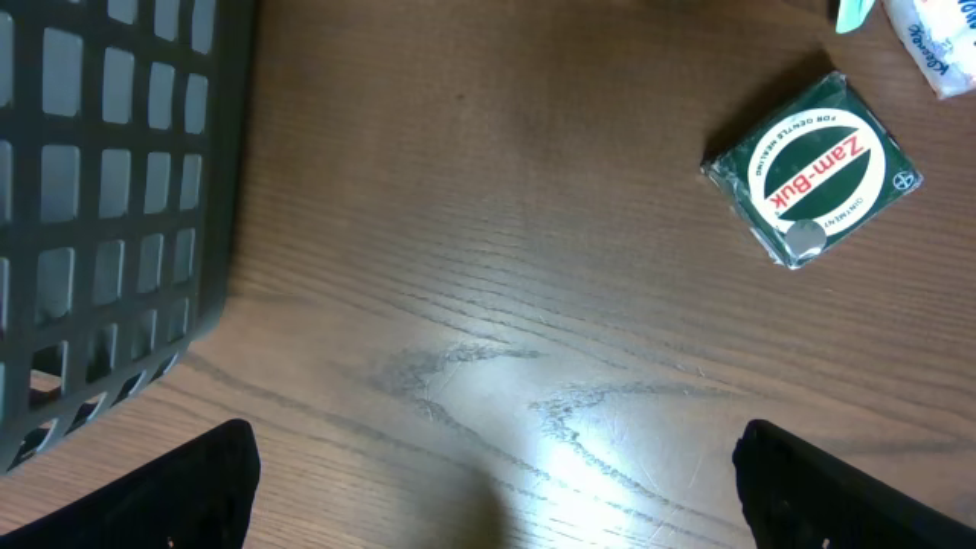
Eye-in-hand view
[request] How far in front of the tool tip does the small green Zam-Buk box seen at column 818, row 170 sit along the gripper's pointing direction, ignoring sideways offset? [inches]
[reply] 5.6 inches
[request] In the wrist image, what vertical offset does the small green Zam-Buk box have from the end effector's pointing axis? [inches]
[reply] 0.8 inches up
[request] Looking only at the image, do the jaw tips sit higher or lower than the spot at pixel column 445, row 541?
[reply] higher
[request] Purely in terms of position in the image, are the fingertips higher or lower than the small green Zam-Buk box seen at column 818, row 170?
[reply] lower
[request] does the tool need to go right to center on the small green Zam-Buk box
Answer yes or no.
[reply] yes
